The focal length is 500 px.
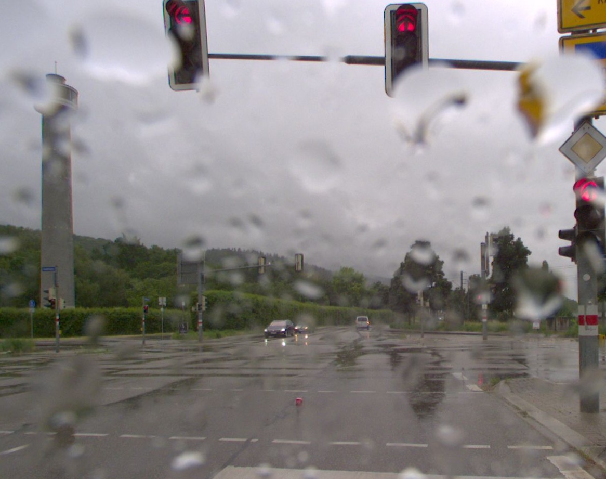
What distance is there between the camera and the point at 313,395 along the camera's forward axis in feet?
31.0

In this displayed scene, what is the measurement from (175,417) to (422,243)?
1913 inches

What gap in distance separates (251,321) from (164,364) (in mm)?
36855

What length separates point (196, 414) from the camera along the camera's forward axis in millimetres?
8025

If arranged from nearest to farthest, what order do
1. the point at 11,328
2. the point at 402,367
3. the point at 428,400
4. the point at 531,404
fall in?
the point at 531,404, the point at 428,400, the point at 11,328, the point at 402,367

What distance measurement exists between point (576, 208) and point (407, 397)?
13.8 ft

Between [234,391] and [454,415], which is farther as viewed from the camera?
[234,391]

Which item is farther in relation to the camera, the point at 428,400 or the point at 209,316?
the point at 209,316

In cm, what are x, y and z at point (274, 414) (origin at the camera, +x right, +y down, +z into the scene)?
(-40, 263, 751)

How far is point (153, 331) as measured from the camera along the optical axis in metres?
55.4

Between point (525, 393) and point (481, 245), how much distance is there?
2361 centimetres

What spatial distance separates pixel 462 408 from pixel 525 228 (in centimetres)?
299

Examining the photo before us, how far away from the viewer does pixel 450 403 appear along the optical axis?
7890mm

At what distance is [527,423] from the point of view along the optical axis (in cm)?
615

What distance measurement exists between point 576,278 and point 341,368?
327 inches

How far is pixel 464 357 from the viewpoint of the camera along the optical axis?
658 inches

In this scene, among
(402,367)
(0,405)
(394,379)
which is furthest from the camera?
(402,367)

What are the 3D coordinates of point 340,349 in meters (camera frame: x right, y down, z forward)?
(1.79, 4.86, 22.07)

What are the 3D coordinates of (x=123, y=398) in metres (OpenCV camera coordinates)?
(-3.32, 2.99, 9.81)

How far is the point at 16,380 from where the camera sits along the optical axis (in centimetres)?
1392

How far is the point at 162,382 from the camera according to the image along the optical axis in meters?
12.2

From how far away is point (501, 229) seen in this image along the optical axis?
44.0m

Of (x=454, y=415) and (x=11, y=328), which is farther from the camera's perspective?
(x=11, y=328)
